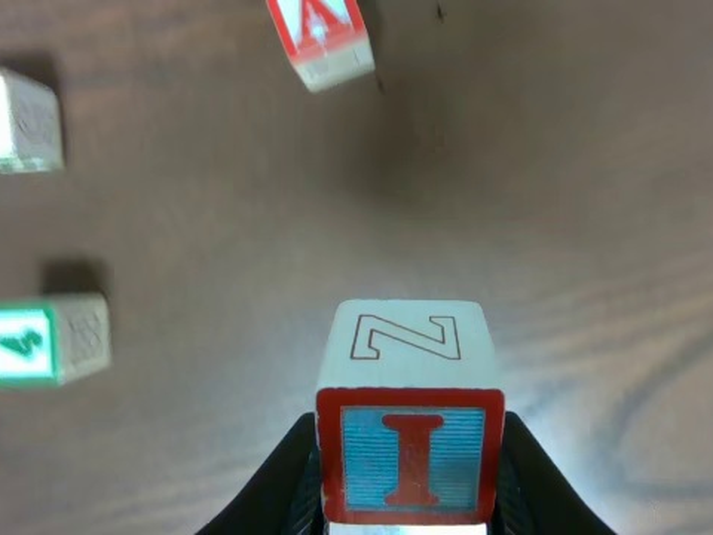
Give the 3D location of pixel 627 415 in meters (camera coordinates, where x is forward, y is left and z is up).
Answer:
(0.193, -0.115, -0.063)

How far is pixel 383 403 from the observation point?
7.6 cm

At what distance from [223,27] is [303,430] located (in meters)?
0.18

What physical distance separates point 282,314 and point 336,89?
0.10m

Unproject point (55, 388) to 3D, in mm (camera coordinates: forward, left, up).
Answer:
(221, 130, -53)

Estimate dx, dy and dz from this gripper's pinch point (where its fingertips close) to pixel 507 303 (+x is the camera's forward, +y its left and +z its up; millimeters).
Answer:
(103, -55, 19)

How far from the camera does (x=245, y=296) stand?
8.26 inches

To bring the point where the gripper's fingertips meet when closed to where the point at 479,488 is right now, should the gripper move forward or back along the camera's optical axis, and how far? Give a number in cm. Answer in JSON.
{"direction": "back", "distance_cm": 1.7}

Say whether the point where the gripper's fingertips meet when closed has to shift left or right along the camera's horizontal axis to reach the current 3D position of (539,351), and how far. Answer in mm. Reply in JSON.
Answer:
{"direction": "right", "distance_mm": 69}

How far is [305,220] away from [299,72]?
0.190 feet

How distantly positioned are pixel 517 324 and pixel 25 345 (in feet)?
0.62

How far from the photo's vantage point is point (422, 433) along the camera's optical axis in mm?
76

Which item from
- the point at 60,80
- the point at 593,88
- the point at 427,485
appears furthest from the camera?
the point at 60,80

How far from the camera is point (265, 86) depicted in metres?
0.20

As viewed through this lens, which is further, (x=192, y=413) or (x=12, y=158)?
(x=192, y=413)

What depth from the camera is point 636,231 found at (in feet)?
0.62

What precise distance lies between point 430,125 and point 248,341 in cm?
11.8

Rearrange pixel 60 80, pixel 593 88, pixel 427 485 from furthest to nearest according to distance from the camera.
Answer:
pixel 60 80 → pixel 593 88 → pixel 427 485

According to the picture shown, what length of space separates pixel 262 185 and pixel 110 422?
12.3 centimetres

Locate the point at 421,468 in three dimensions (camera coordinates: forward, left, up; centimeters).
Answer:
(7.8, -1.1, -3.3)

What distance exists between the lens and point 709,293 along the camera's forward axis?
0.19 m

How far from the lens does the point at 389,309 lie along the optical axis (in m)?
0.10

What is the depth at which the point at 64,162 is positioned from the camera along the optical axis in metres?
0.22

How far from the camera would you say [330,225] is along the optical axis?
0.20m

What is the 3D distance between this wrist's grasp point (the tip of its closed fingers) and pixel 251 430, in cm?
13.4

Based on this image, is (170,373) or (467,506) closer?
(467,506)

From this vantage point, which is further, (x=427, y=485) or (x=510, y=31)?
(x=510, y=31)
